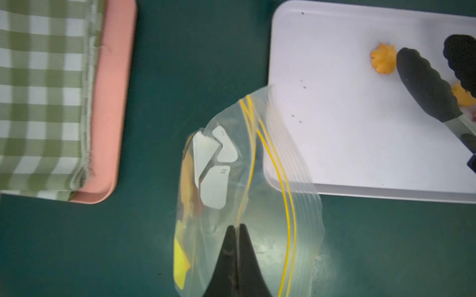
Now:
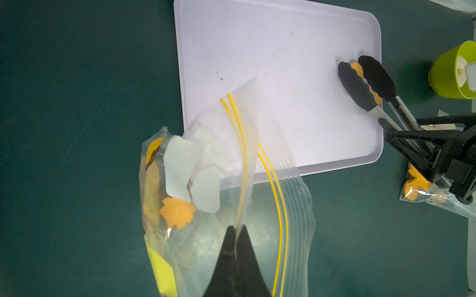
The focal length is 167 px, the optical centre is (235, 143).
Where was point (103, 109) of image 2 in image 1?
[203, 105]
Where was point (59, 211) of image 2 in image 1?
[162, 179]
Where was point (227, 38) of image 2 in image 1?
[315, 49]
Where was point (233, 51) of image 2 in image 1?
[319, 62]
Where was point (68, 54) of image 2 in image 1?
[187, 61]
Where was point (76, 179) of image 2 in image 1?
[177, 157]
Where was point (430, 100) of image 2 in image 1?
out of view
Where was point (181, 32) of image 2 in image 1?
[274, 44]
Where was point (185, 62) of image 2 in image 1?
[273, 70]
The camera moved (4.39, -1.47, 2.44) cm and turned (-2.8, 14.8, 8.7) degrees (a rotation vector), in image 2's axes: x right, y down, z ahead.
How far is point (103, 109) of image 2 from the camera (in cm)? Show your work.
In image 1: (203, 105)
Lens distortion: small
With the camera's turn undone = (203, 105) rotated by (2.8, -14.8, -8.7) degrees = (147, 102)
Disparity in x = 147 − 103 = 44 px
Pixels from centre = 147 − 235 = -88 px
Depth = (focal length × move right − pixels from centre × move ahead) ÷ disparity = (167 × 4.39 − (-88) × 2.44) ÷ 44 = (733.13 − (-214.72)) ÷ 44 = 947.85 ÷ 44 = 21.5 cm
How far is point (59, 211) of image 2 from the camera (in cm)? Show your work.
In image 1: (162, 179)
Lens distortion: small
With the camera's turn undone = (162, 179) rotated by (2.8, -14.8, -8.7) degrees = (111, 191)
Disparity in x = 111 − 59 = 52 px
Pixels from centre = 111 − 235 = -124 px
Depth = (focal length × move right − pixels from centre × move ahead) ÷ disparity = (167 × 4.39 − (-124) × 2.44) ÷ 52 = (733.13 − (-302.56)) ÷ 52 = 1035.69 ÷ 52 = 19.9 cm
